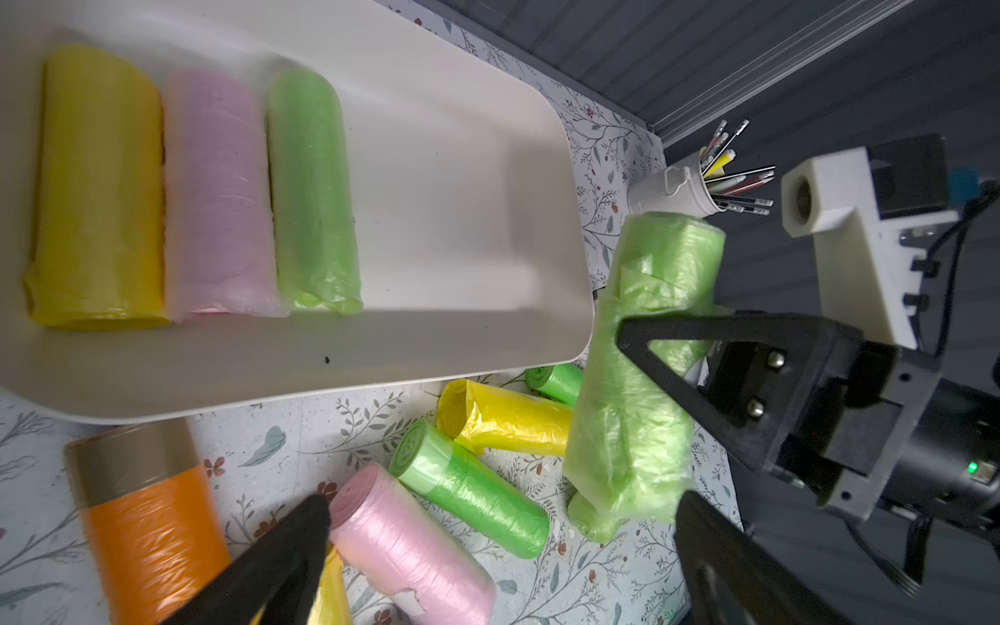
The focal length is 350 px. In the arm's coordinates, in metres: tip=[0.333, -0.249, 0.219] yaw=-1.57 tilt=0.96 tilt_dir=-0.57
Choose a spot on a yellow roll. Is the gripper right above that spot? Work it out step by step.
Yellow roll: pixel (95, 272)
Where the gripper would land: (325, 459)
Offset right in the image ≈ -0.121 m
Offset up in the image ≈ 0.085 m
Image right, in the arm's axes = (cos(yaw), sin(yaw)) = (cos(-1.57), sin(-1.57)) = (0.001, -1.000)
Image up, in the arm's axes = (-sin(yaw), cos(yaw)) = (1.000, 0.001)
Move = offset right · image right + offset up · image up = -0.121 · (0.001, -1.000) + 0.085 · (1.000, 0.001) = (0.085, 0.121) m
Target = tip + move = (0.333, -0.249) + (0.085, 0.121) = (0.418, -0.128) m
Distance to move = √(0.085² + 0.121²) = 0.148 m
Lined up (within 0.02 m)? 0.148 ≥ 0.02, so no
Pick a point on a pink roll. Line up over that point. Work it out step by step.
Pink roll: pixel (394, 543)
Where the gripper would land: (325, 459)
Offset right in the image ≈ 0.036 m
Offset up in the image ≈ -0.045 m
Image right, in the arm's axes = (cos(yaw), sin(yaw)) = (cos(-1.57), sin(-1.57)) = (0.001, -1.000)
Image up, in the arm's axes = (-sin(yaw), cos(yaw)) = (1.000, 0.001)
Move = offset right · image right + offset up · image up = 0.036 · (0.001, -1.000) + (-0.045) · (1.000, 0.001) = (-0.045, -0.036) m
Target = tip + move = (0.333, -0.249) + (-0.045, -0.036) = (0.288, -0.285) m
Distance to move = √((-0.045)² + (-0.036)²) = 0.058 m
Lined up already (within 0.02 m)? 0.058 ≥ 0.02, so no
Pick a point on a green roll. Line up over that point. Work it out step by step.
Green roll: pixel (432, 465)
Where the gripper would land: (325, 459)
Offset right in the image ≈ 0.062 m
Offset up in the image ≈ -0.005 m
Image right, in the arm's axes = (cos(yaw), sin(yaw)) = (cos(-1.57), sin(-1.57)) = (0.001, -1.000)
Image up, in the arm's axes = (-sin(yaw), cos(yaw)) = (1.000, 0.001)
Move = offset right · image right + offset up · image up = 0.062 · (0.001, -1.000) + (-0.005) · (1.000, 0.001) = (-0.005, -0.062) m
Target = tip + move = (0.333, -0.249) + (-0.005, -0.062) = (0.328, -0.311) m
Distance to move = √((-0.005)² + (-0.062)²) = 0.062 m
Lined up already (within 0.02 m)? 0.062 ≥ 0.02, so no
